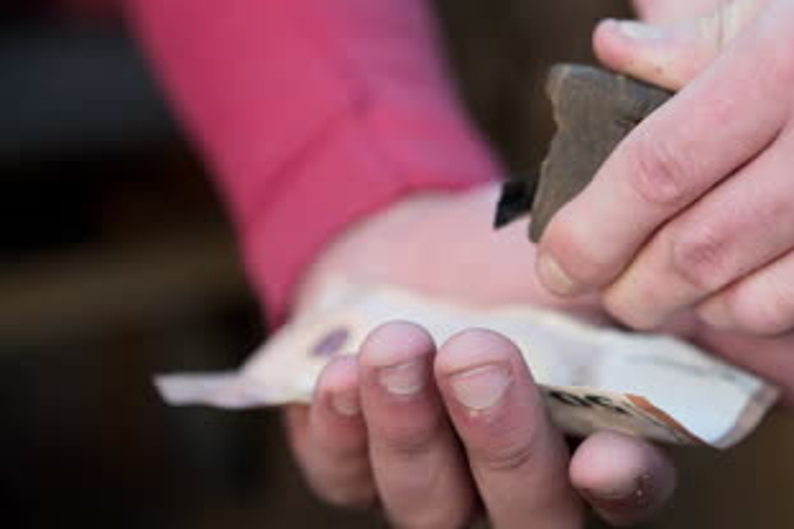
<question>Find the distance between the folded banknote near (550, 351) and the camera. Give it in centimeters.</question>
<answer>44.4 cm</answer>
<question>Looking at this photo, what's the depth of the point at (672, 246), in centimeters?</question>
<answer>39.9 cm</answer>
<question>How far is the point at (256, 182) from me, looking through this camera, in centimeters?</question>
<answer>53.9 cm</answer>
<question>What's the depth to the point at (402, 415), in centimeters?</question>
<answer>41.1 cm</answer>
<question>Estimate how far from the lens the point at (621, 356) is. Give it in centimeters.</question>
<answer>44.7 cm</answer>
